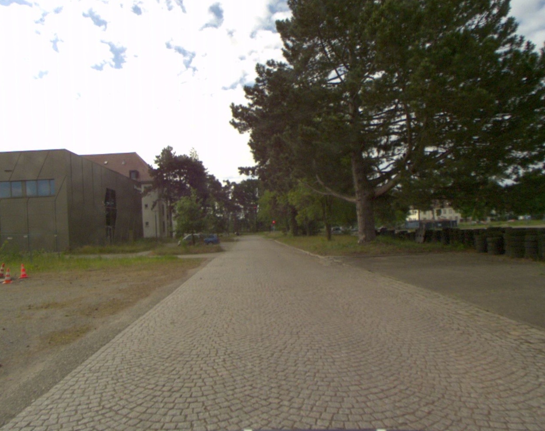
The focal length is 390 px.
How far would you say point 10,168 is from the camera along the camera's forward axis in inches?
1441

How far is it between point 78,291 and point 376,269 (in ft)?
34.3

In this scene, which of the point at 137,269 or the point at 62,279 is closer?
the point at 62,279

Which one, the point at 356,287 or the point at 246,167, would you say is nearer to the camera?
the point at 356,287

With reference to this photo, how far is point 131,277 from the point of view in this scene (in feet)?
49.7

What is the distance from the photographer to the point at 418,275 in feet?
43.4

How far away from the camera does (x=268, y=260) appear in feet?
73.2

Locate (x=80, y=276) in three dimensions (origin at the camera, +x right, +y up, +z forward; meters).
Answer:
(-7.71, -2.45, 15.20)

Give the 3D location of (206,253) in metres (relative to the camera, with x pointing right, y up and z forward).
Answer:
(-5.35, -2.99, 30.72)

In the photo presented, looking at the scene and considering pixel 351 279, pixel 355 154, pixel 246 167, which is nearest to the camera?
pixel 351 279

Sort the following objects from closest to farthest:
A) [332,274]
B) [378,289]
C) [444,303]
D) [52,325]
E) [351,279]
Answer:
[52,325]
[444,303]
[378,289]
[351,279]
[332,274]

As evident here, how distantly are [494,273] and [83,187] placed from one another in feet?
127

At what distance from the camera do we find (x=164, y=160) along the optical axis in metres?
72.7

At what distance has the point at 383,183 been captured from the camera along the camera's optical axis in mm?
24296

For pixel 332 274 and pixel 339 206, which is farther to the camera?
pixel 339 206

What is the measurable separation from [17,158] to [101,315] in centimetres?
3665

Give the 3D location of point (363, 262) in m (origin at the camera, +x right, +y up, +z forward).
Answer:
(3.88, -2.08, 17.34)

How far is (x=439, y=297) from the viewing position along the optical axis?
362 inches

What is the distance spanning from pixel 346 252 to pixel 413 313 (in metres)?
13.0

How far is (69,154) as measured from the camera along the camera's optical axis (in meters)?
37.7

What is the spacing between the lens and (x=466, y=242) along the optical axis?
927 inches

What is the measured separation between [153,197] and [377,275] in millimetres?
68434

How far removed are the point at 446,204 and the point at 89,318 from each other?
2281 centimetres
